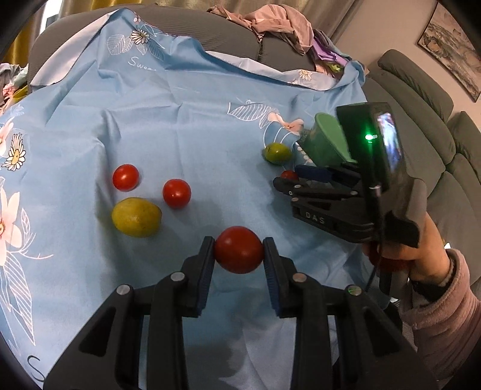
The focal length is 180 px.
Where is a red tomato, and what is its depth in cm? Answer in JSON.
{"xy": [237, 248], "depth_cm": 10.4}
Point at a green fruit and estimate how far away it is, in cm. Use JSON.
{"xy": [136, 217], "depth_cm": 12.6}
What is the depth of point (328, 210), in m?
0.144
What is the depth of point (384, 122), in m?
0.089
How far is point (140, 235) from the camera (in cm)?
13.2
